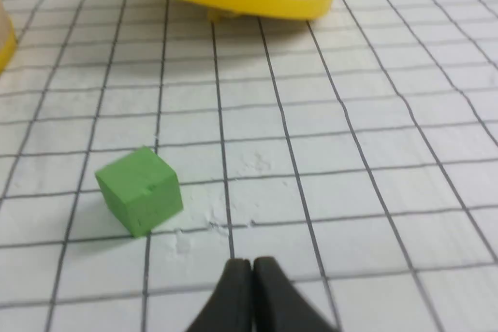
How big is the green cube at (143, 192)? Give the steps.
True size ≈ 4.3 cm
Endpoints: (118, 158), (164, 221)
Size in pixels = √((164 - 118)² + (221 - 158)²) = 78 px
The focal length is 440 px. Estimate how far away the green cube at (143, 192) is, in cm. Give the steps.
Distance = focal length × true size / size in pixels = 440 × 4.3 / 78 = 24.3 cm
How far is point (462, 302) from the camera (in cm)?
20.9
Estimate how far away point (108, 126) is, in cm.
31.6
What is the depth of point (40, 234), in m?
0.248
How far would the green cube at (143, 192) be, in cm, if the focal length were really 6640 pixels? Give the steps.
Distance = focal length × true size / size in pixels = 6640 × 4.3 / 78 = 366.1 cm
